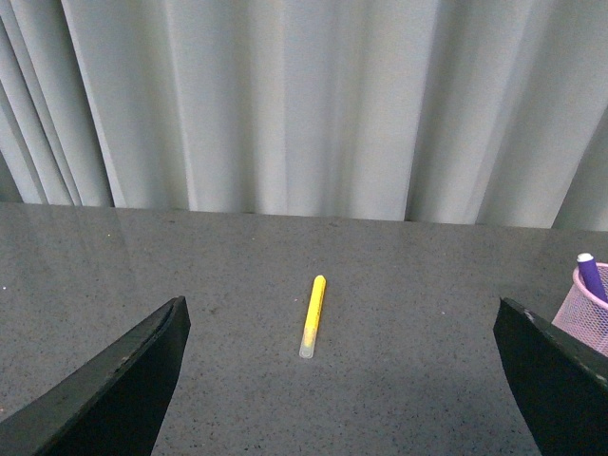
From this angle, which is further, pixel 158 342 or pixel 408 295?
pixel 408 295

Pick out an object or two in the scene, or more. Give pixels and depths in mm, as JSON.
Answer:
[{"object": "yellow marker", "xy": [313, 314], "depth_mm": 456}, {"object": "cup", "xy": [586, 322], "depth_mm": 393}]

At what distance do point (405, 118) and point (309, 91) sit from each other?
15.0 centimetres

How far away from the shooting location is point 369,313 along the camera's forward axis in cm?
47.7

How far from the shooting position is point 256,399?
0.37 metres

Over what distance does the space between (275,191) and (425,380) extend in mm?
390

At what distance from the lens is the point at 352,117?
1.975 ft

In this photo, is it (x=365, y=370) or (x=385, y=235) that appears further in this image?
(x=385, y=235)

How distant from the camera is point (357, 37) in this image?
53.4 cm

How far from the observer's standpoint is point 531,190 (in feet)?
2.14

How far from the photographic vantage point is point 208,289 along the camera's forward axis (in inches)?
19.91

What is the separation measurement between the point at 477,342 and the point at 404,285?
4.71 inches

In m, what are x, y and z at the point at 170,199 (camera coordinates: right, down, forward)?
(-0.252, -0.065, 0.716)

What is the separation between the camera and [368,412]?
359mm

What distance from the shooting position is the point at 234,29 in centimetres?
54.1

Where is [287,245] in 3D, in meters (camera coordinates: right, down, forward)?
(-0.026, 0.019, 0.603)

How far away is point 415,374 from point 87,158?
60.5 centimetres

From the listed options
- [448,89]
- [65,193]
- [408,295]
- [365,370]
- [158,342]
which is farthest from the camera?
[65,193]
